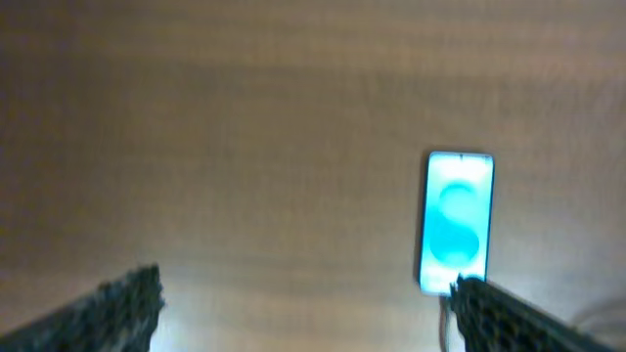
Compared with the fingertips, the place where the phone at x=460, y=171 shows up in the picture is higher.
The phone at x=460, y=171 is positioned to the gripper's right.
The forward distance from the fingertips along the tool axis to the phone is 25.6cm.
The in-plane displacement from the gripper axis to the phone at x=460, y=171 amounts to 16.6cm right and 8.0cm down.
